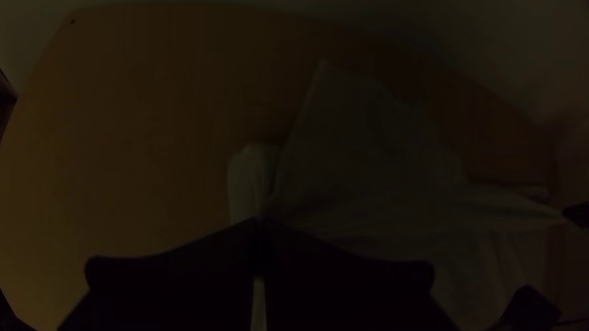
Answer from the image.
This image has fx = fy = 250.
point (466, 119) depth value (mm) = 315
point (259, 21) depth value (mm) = 276
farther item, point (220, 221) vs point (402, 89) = point (402, 89)
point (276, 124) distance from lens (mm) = 225
